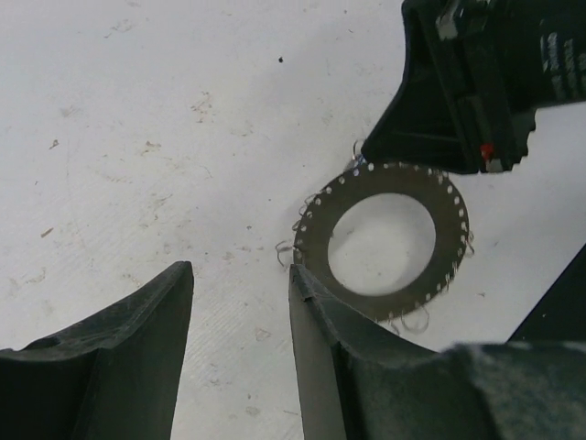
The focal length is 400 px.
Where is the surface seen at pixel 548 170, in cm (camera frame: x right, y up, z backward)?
(24.9, 4.9, -41.2)

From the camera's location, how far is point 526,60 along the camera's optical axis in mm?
174

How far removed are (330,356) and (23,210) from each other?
377 mm

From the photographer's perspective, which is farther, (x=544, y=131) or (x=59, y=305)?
(x=544, y=131)

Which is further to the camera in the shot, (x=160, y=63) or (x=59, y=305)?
(x=160, y=63)

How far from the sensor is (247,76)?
0.418m

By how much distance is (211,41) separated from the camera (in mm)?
430

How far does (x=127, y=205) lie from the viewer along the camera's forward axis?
14.01 inches

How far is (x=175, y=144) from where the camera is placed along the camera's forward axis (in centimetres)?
38.3

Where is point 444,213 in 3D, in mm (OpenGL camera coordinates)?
(113, 5, -311)

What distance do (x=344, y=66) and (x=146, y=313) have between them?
40.0 centimetres

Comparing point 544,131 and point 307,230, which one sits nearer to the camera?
point 307,230

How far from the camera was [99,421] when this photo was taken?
0.061 m

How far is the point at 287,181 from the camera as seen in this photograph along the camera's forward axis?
14.95 inches

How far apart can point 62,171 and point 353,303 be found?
0.297m

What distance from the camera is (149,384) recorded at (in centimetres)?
8.8

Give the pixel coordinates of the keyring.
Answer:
(313,240)

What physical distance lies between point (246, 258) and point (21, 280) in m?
0.199
